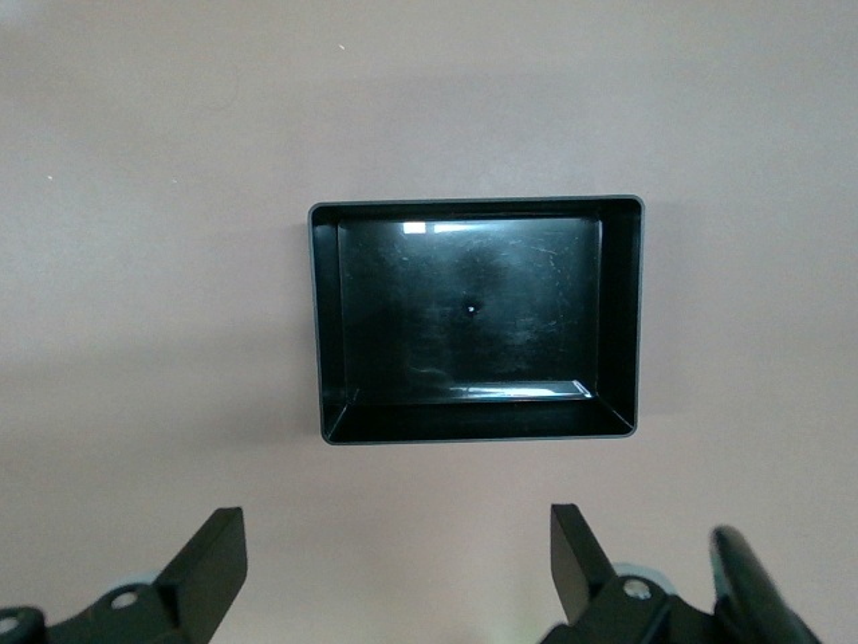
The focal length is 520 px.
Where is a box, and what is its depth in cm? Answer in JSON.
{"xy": [476, 321], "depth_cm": 61.3}
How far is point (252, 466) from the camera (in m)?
0.641
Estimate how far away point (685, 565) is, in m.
0.658
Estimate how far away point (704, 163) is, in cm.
58.2
